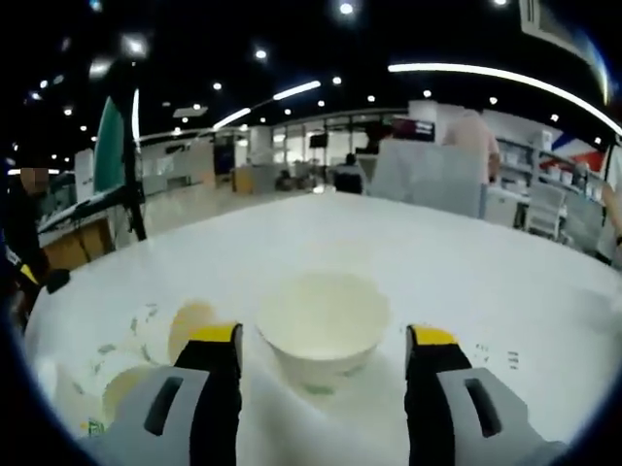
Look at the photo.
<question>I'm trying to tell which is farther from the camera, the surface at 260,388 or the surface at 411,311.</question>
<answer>the surface at 411,311</answer>
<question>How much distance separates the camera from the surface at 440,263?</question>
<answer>0.310 m</answer>
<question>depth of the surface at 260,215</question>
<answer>0.591 m</answer>
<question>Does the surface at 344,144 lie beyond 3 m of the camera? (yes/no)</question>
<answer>yes</answer>
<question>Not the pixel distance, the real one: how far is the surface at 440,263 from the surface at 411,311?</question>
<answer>0.147 m</answer>
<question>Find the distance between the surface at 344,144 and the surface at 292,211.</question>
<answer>5.454 m</answer>
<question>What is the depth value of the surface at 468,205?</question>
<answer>0.586 m</answer>
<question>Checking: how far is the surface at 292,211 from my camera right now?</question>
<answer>0.627 m</answer>
